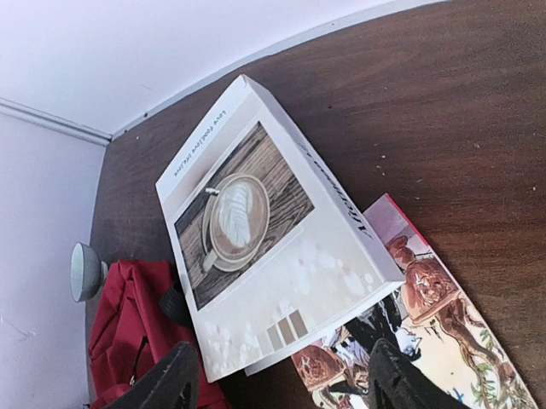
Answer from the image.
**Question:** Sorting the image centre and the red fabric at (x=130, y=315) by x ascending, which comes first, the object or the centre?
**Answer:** the object

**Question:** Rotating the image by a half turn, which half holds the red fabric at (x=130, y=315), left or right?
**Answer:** right

